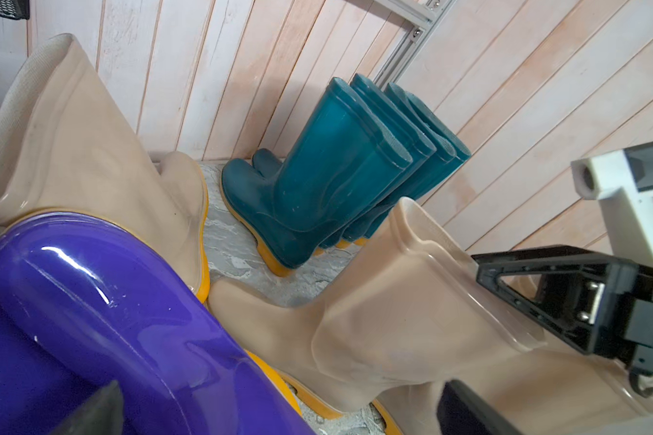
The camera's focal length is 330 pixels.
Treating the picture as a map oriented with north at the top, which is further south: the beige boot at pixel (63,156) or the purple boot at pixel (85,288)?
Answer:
The purple boot.
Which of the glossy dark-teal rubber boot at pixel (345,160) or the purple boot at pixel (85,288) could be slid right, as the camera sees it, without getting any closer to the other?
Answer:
The glossy dark-teal rubber boot.
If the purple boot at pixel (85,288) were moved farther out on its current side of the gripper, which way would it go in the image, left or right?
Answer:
Left.
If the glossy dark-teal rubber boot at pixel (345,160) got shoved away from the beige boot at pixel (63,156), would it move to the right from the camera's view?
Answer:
Yes.
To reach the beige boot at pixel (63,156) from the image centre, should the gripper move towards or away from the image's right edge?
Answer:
Away from.
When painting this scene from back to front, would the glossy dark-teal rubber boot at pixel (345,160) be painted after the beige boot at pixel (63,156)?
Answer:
No.
